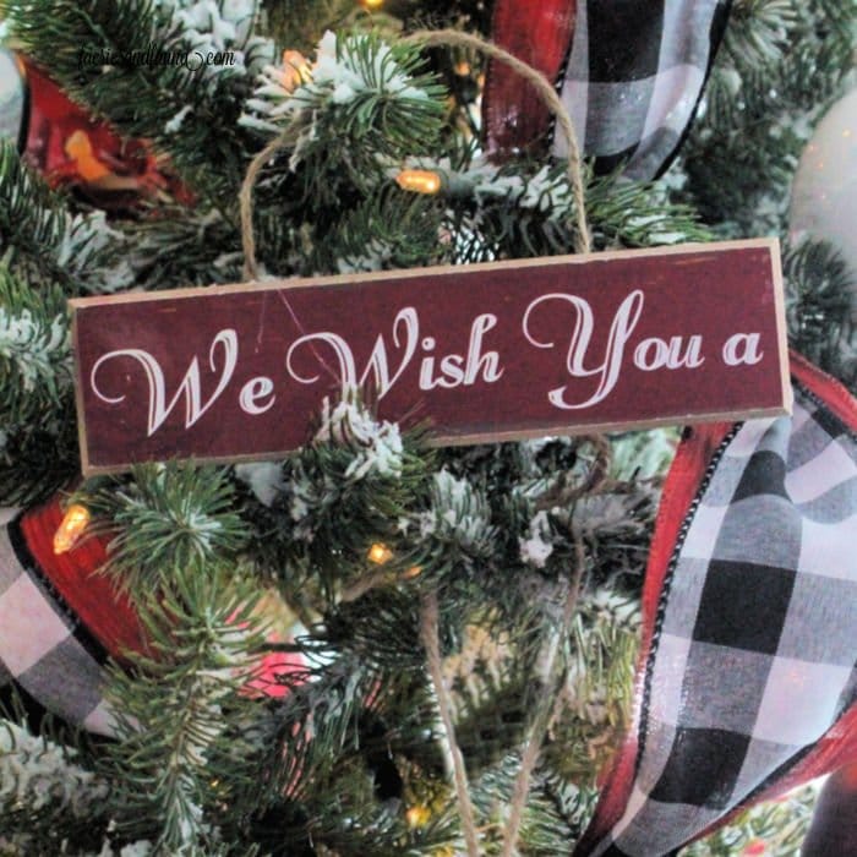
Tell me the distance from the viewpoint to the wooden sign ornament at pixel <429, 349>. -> ~14.3 in
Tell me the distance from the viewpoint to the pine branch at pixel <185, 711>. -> ~13.4 in
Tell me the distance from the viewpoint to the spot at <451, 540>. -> ~15.5 in
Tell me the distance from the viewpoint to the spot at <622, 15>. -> ~15.8 in
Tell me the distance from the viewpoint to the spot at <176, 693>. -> ~13.3 in
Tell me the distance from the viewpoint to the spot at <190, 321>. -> ~14.3 in
